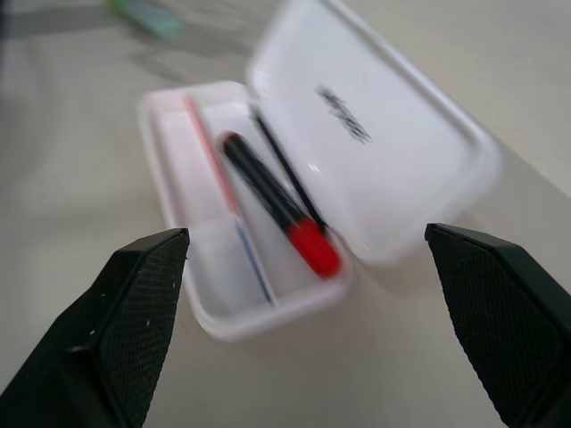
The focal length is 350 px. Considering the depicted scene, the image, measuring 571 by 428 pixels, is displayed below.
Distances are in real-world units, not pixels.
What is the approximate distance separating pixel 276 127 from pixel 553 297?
0.699 feet

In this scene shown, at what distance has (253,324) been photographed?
6.94 inches

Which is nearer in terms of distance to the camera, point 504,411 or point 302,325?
point 504,411

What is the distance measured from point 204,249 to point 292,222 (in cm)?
5.5

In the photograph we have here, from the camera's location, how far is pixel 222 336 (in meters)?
0.168

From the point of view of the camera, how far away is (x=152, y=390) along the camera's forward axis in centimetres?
7.2

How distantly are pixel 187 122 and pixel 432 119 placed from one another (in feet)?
0.620

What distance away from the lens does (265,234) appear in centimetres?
21.5

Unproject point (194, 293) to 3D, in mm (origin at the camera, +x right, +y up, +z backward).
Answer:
(-46, -43, -189)

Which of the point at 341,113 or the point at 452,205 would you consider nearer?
the point at 452,205

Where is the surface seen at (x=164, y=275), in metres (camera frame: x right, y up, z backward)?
(-0.027, -0.015, -0.082)

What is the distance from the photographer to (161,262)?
0.262 feet

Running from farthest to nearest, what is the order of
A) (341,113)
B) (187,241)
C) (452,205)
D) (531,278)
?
(341,113)
(452,205)
(187,241)
(531,278)

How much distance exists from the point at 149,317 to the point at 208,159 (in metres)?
0.191

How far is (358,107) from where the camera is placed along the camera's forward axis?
7.70 inches

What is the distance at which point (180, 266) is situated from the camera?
0.311 ft

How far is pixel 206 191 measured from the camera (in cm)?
23.9
